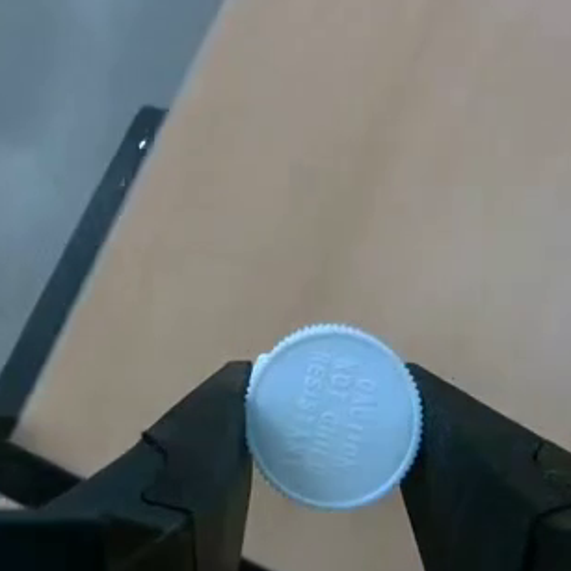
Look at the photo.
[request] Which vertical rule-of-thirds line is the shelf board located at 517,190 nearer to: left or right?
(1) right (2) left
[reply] (1) right
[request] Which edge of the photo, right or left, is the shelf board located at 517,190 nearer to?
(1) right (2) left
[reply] (1) right
